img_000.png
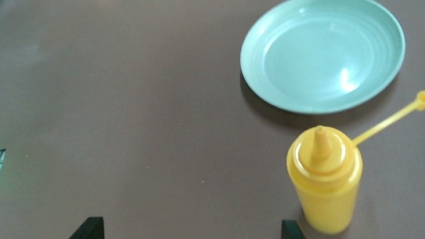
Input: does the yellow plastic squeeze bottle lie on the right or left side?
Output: right
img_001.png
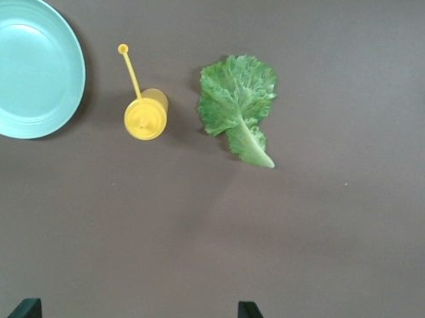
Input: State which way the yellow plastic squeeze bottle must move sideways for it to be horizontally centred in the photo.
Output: right
